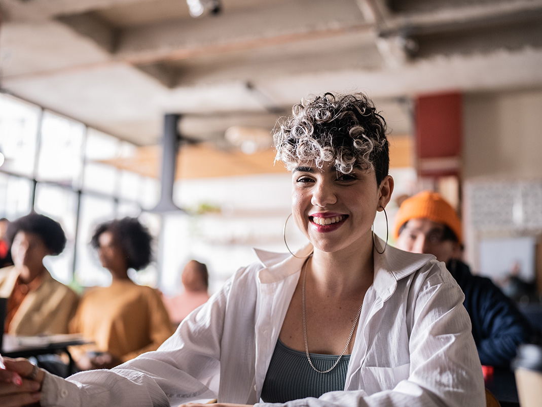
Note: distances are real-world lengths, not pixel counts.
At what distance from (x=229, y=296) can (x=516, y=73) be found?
6351 mm

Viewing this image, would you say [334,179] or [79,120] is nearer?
[334,179]

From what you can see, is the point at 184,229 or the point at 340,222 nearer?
the point at 340,222

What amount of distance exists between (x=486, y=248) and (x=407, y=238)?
17.0 feet

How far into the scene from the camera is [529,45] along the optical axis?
237 inches

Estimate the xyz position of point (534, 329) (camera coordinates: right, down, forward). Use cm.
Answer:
(133, 63, 271)

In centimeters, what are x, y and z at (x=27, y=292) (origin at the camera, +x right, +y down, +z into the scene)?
(-172, 63, 373)

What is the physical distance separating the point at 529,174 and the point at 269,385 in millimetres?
6636

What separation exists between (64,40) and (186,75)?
80.2 inches

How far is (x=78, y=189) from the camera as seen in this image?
30.5 feet

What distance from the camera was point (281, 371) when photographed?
155 centimetres

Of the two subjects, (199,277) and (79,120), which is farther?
(79,120)

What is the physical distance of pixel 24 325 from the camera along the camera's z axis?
3.51m

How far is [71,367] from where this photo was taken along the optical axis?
126 inches

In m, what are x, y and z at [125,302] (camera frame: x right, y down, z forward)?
(-0.92, 0.63, 3.38)

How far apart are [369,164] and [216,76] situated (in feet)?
20.5

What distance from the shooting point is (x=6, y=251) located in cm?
478

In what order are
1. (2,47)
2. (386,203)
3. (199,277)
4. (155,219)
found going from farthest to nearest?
1. (155,219)
2. (2,47)
3. (199,277)
4. (386,203)

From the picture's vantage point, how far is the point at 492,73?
6797 mm

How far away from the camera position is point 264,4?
589 centimetres

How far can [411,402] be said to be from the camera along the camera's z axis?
1158 millimetres

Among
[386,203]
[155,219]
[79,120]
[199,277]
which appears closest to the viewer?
[386,203]

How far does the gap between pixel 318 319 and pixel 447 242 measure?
1338 mm
